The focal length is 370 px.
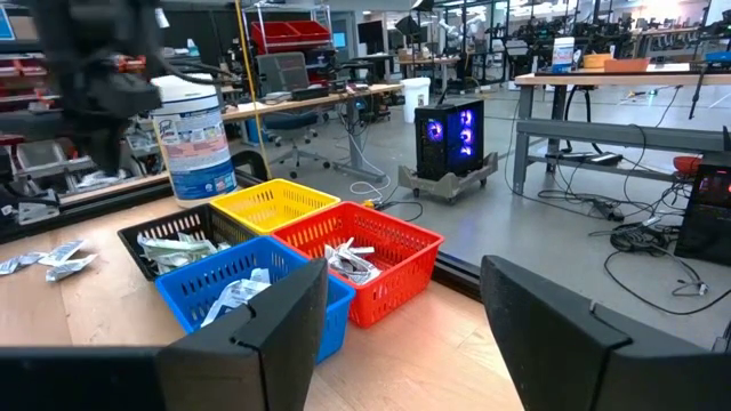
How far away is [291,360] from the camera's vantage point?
0.07 meters

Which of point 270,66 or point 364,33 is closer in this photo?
point 270,66

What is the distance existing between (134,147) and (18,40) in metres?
0.70

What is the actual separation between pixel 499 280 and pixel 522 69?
5.70 metres

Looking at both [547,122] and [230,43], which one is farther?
[230,43]

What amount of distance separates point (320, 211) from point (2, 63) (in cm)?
239.5

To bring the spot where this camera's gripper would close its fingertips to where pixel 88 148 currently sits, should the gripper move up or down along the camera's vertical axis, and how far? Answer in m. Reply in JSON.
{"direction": "up", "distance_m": 0.094}

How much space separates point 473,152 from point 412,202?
0.66m

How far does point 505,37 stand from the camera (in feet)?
15.26

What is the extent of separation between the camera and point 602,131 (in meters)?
2.12

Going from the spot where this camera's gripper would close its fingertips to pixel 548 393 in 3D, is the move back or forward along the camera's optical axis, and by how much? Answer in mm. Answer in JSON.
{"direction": "back", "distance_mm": 36}

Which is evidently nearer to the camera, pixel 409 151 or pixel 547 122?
pixel 547 122

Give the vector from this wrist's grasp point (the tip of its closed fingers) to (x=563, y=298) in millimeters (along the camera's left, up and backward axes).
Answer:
(-30, 0, 34)

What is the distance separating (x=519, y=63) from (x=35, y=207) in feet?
17.86

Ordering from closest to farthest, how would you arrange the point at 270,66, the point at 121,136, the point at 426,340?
the point at 426,340, the point at 121,136, the point at 270,66

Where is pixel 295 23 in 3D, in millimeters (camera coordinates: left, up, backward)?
(1237, 3231, -6395)

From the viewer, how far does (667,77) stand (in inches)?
62.35

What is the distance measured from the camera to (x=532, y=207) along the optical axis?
2591mm

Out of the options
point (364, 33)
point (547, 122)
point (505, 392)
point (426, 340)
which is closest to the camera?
point (505, 392)

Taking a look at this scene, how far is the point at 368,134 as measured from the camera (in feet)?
16.72

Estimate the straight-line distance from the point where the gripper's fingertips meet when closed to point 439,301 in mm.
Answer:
260

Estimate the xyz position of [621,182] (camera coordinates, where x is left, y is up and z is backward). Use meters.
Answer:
(-1.951, 0.202, -2.788)

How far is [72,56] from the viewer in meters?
0.41

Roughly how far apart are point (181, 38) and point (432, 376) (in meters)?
6.74

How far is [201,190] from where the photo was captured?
63.4cm

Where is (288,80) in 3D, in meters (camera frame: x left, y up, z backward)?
(0.878, 1.446, -4.150)

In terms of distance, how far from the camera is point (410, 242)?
389mm
